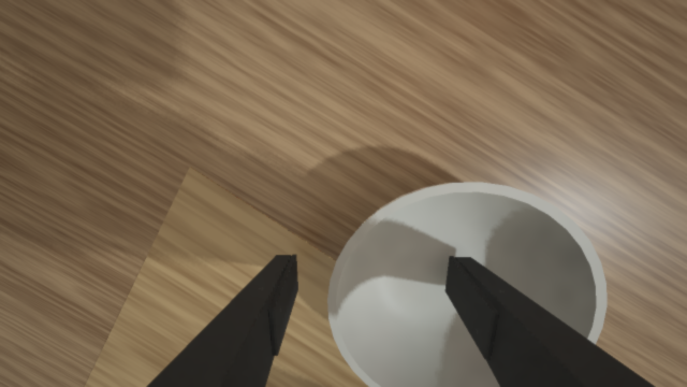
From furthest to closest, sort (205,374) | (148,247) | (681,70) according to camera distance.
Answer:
1. (148,247)
2. (681,70)
3. (205,374)

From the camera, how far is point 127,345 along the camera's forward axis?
142 millimetres

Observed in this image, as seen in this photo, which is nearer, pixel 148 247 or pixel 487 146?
pixel 487 146

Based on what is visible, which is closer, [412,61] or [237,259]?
[412,61]

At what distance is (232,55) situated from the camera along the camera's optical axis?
0.10m

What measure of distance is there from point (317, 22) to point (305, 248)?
0.10 meters

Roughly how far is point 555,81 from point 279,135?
0.11 metres

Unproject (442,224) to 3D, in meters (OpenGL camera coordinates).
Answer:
(0.042, -0.013, -0.105)

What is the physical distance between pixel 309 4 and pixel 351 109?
0.138ft

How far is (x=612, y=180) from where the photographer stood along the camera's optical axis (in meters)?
0.10

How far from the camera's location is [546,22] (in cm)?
9.0

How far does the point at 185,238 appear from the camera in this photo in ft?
0.40

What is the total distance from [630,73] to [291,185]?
0.14 metres

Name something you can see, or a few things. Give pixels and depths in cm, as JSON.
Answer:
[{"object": "bowl", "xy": [408, 281], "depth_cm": 11.2}]

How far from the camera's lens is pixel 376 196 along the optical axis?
0.11m

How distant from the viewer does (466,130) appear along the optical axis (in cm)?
10.1

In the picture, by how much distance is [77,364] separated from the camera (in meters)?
0.15

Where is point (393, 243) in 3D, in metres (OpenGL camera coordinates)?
(0.022, -0.022, -0.109)
